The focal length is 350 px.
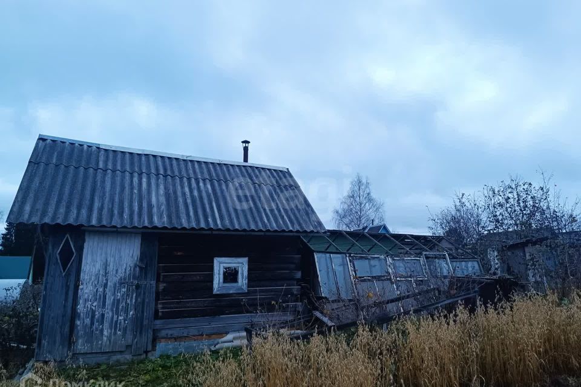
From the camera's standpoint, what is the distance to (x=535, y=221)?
552 inches

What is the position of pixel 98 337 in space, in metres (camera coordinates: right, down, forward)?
(-3.73, 2.81, 6.81)

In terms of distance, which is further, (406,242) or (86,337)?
(406,242)

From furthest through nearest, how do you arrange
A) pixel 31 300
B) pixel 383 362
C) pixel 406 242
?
pixel 406 242 → pixel 31 300 → pixel 383 362

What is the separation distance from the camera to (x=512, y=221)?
588 inches

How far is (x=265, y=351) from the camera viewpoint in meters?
3.92

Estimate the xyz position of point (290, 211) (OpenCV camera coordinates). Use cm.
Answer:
(-1, 47, 925)

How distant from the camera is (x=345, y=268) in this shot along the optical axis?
33.7 feet

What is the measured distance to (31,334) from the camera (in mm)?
8031

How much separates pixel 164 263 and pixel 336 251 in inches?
208

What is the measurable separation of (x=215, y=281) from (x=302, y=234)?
238 centimetres

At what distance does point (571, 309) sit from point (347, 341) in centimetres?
322

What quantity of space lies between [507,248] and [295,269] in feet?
30.4

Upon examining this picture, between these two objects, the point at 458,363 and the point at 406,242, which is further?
the point at 406,242

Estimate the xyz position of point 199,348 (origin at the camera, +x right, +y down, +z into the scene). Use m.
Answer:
(-1.98, 3.38, 7.61)

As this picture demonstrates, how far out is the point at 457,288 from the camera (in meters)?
9.04

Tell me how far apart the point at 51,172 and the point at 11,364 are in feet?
12.8

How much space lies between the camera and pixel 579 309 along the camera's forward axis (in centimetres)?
501

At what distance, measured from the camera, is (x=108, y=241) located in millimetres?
7246

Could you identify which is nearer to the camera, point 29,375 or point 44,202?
point 29,375

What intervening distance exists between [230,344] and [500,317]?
5443 mm

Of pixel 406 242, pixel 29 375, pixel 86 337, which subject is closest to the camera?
pixel 29 375

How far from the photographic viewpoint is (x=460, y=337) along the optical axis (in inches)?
180
